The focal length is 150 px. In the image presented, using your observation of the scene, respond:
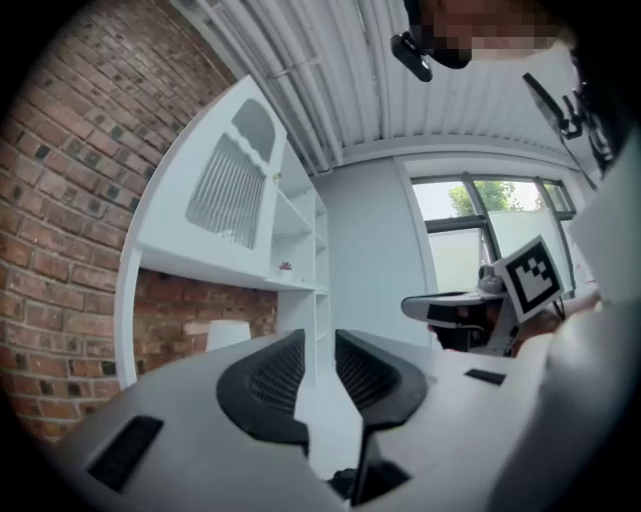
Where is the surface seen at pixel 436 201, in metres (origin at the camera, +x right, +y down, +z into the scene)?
(1.462, -0.680, 1.574)

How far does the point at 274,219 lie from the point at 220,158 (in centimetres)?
44.7

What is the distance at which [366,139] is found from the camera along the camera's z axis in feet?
4.995

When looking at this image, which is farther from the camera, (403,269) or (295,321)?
(403,269)

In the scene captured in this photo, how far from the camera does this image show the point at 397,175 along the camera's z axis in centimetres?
144.9

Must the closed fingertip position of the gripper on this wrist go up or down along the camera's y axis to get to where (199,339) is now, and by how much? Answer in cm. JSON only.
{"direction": "down", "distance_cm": 26.5}

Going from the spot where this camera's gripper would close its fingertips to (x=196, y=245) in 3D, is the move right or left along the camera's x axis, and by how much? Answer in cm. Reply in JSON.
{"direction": "left", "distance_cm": 22.0}

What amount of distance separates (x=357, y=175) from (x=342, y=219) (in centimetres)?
60.5

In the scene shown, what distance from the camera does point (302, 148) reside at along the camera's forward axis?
126.1cm

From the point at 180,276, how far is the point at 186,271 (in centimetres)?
19.6

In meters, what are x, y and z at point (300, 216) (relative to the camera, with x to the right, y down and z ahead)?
(-0.093, -0.187, 0.710)

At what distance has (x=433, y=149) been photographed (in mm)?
1315

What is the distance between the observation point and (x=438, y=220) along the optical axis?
1.462 metres

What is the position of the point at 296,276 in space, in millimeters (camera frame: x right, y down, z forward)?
(-126, 116, 803)

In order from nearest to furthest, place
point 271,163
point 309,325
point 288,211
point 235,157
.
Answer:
1. point 235,157
2. point 271,163
3. point 288,211
4. point 309,325

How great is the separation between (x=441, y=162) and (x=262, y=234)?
2.197 meters

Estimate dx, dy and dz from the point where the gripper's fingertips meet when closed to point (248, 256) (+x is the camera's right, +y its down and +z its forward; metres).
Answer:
(-0.177, -0.050, 0.228)

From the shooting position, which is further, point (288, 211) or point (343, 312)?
point (343, 312)

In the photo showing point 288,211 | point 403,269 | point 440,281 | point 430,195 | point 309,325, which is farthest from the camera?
point 430,195

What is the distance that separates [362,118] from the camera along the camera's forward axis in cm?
126.2

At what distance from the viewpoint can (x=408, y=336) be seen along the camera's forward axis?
1.033m

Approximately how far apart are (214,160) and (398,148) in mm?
1895

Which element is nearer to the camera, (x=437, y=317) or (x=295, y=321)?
(x=437, y=317)

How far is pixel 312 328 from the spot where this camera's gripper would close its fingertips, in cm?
69.3

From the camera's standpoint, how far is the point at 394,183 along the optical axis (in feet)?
4.709

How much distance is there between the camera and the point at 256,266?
0.359 m

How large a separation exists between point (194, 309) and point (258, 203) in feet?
1.496
